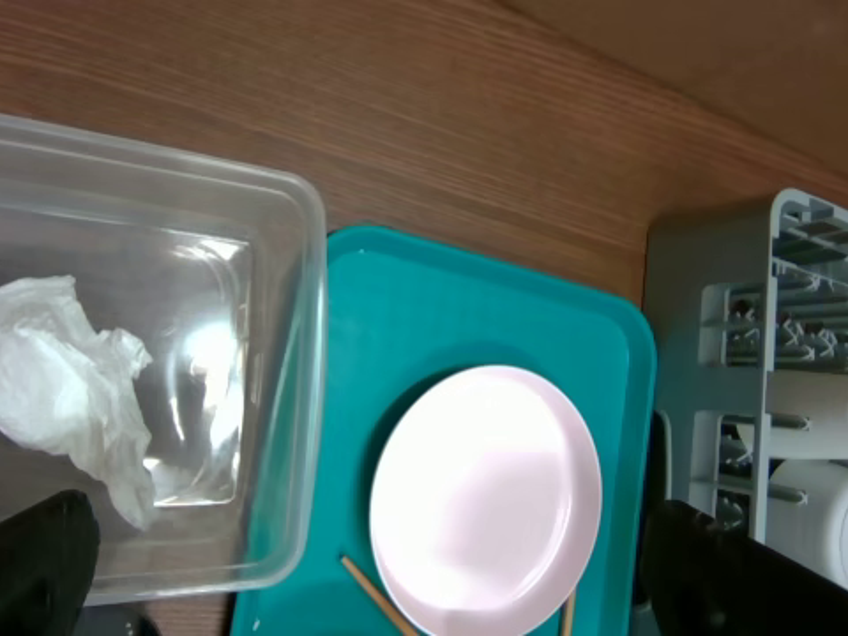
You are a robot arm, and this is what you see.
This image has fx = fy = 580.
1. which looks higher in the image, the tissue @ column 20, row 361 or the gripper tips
The tissue @ column 20, row 361 is higher in the image.
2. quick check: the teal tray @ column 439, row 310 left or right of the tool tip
It's right for the teal tray @ column 439, row 310.
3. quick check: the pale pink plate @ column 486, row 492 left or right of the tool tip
It's right for the pale pink plate @ column 486, row 492.
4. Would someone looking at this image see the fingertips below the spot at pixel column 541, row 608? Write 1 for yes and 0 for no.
0.
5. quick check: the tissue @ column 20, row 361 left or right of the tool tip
It's left for the tissue @ column 20, row 361.
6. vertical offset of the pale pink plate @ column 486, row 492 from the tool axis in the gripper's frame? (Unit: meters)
You'd move 0.218 meters down.
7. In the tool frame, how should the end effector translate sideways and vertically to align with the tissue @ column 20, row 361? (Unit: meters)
You'd move 0.159 meters left and 0.058 meters down.
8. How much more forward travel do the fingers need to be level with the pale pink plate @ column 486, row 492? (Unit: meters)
The pale pink plate @ column 486, row 492: 0.243 meters.
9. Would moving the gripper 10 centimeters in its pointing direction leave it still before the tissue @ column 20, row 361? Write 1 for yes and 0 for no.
1
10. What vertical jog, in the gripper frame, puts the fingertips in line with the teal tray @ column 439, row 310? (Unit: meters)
The gripper should go 0.100 meters down.
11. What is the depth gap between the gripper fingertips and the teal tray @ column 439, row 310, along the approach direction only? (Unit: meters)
Close to 0.297 meters.
